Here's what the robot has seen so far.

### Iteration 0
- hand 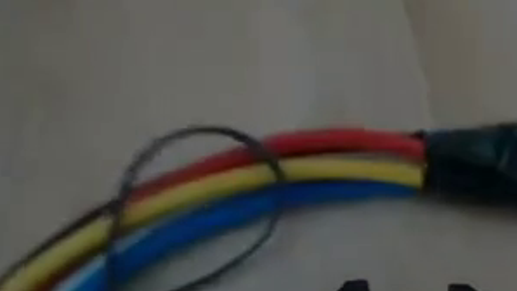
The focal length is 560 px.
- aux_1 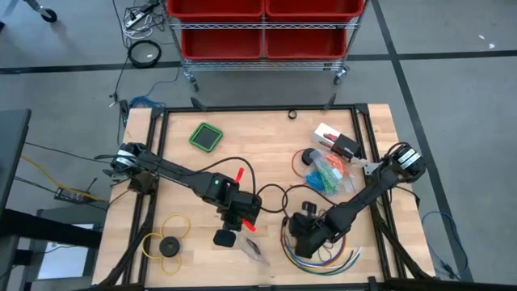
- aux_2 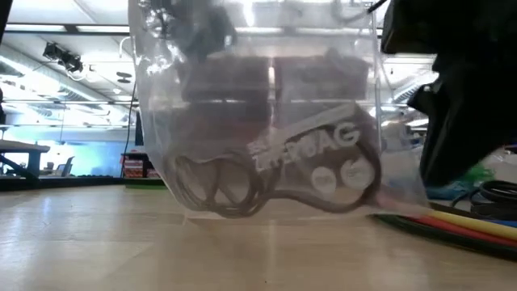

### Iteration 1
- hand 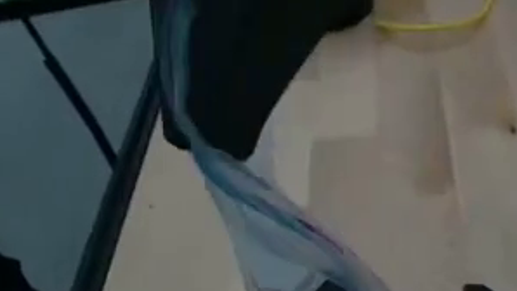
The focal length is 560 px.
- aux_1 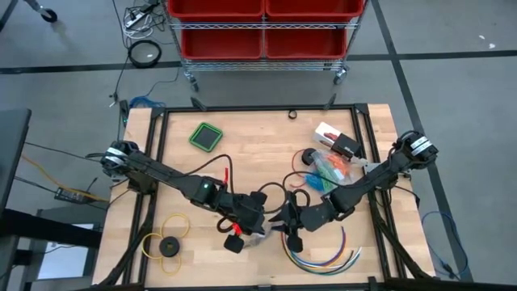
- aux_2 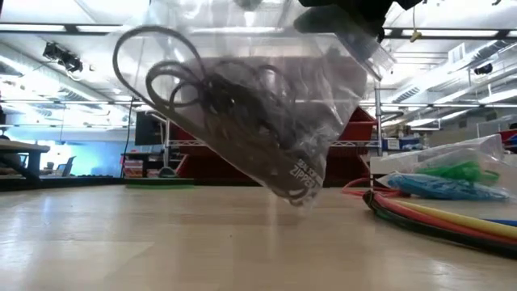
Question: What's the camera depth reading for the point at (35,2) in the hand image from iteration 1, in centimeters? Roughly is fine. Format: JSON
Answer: {"value_cm": 61}

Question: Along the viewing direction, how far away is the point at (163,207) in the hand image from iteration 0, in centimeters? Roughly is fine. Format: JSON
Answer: {"value_cm": 13}

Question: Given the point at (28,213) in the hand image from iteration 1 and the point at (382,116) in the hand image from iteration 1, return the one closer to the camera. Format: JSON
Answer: {"value": "point at (382,116) in the hand image from iteration 1"}

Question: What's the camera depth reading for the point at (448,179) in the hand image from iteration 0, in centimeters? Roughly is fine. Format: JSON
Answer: {"value_cm": 12}

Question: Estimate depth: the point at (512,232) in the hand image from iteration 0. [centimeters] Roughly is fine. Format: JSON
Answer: {"value_cm": 13}

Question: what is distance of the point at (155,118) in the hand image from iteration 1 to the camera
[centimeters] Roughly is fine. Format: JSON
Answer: {"value_cm": 43}

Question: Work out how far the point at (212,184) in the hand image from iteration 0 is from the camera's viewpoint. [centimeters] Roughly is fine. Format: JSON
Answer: {"value_cm": 13}

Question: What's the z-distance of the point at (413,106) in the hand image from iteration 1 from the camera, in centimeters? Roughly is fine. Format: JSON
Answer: {"value_cm": 36}

